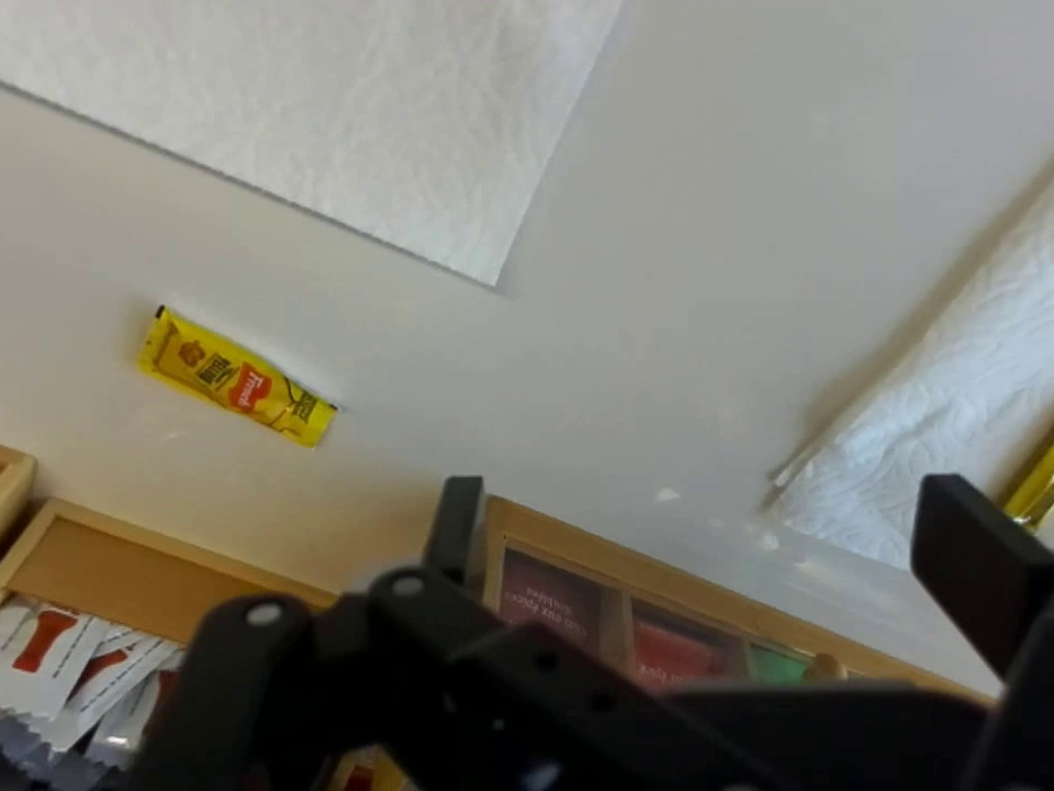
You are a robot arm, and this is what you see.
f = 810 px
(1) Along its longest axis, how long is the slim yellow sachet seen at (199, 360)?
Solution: 78 millimeters
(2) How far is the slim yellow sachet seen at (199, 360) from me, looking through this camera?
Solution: 323 millimeters
